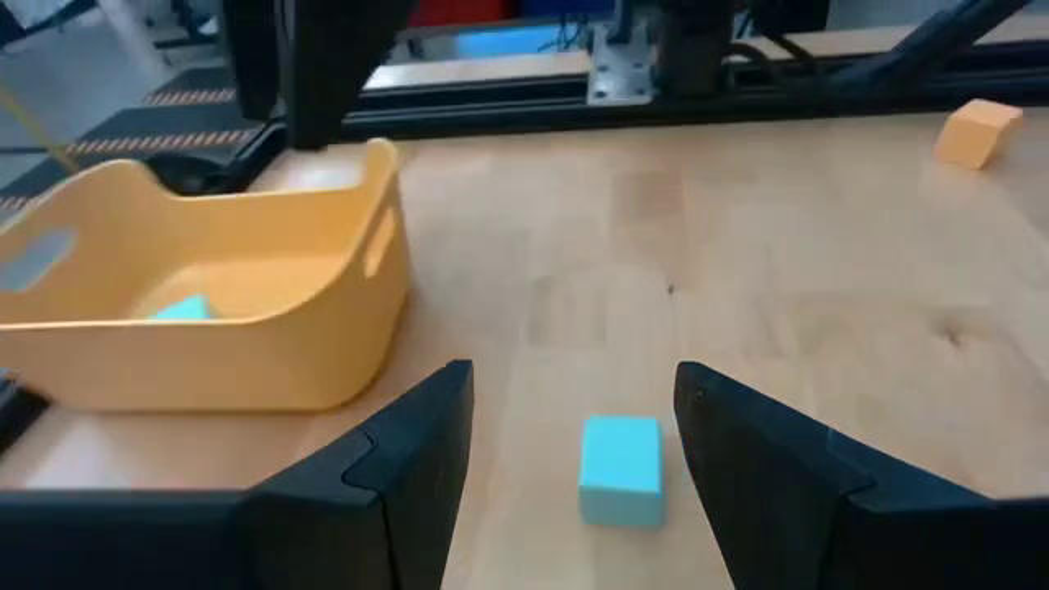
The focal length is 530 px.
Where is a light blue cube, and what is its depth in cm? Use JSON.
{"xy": [620, 466], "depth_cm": 19.3}
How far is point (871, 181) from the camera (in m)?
0.340
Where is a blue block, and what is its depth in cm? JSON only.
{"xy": [187, 305], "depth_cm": 28.4}
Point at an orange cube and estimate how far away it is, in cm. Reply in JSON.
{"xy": [980, 122], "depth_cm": 32.1}
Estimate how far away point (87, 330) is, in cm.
20.6
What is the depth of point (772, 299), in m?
0.278
